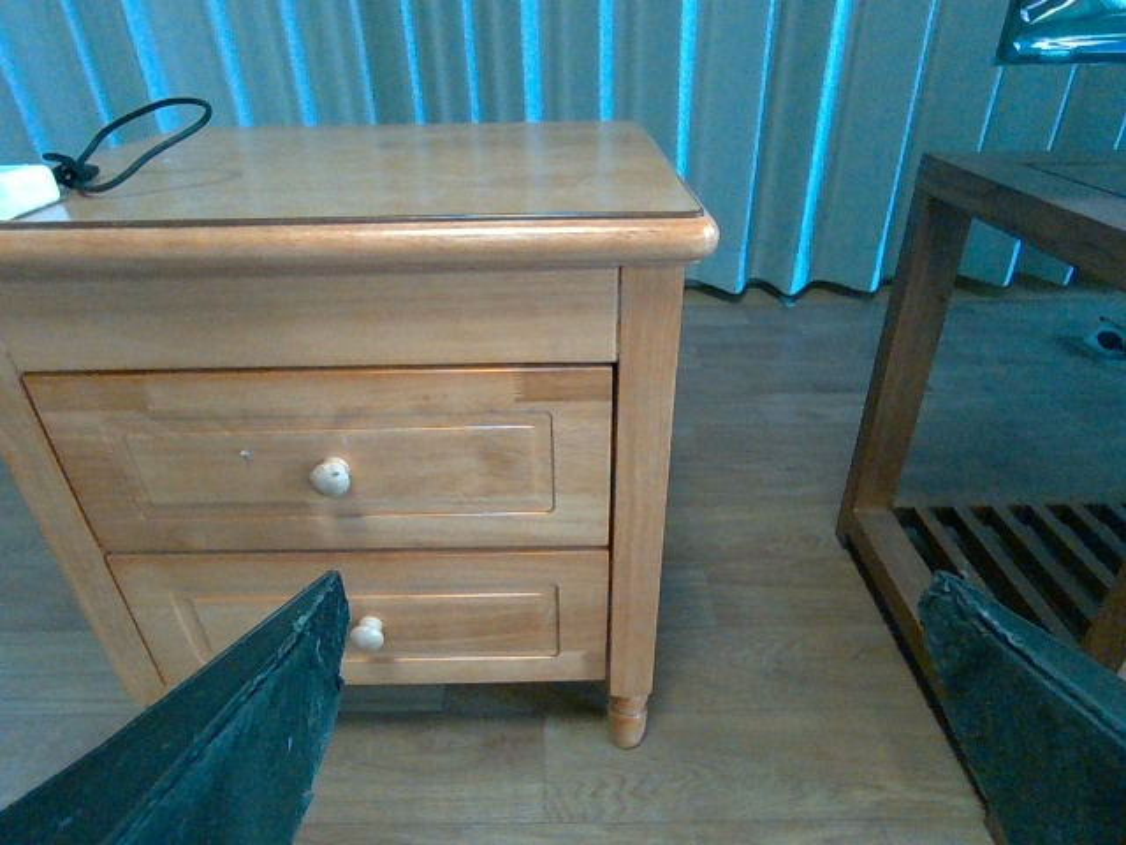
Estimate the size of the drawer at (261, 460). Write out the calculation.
True span ≈ 37.1 cm
Edges: (61, 463), (608, 456)
Span in the image = sqrt((608 - 61)^2 + (463 - 456)^2) = 547 px
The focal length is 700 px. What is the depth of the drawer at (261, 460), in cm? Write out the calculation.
Depth = focal length * true span / span in the image = 700 * 37.1 / 547 = 47.5 cm
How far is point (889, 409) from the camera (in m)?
0.799
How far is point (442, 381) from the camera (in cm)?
44.3
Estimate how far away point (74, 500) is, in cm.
48.4
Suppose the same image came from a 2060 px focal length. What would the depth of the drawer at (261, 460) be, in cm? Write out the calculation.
Depth = focal length * true span / span in the image = 2060 * 37.1 / 547 = 139.7 cm
